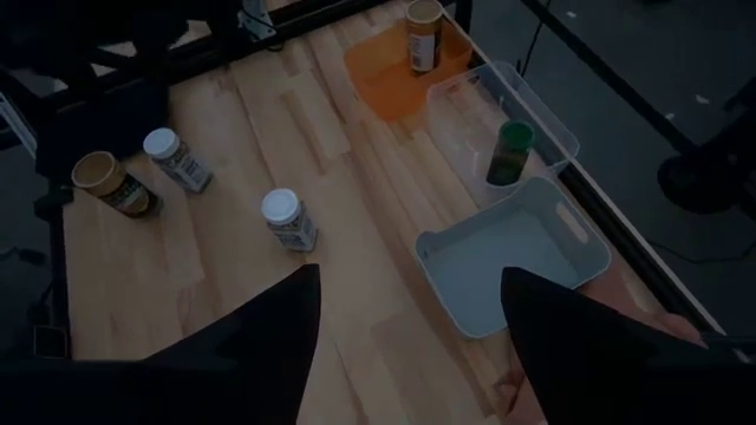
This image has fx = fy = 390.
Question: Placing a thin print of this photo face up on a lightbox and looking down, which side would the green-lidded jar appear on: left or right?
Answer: right

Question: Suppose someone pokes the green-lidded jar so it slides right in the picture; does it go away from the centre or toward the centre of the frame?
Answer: away from the centre

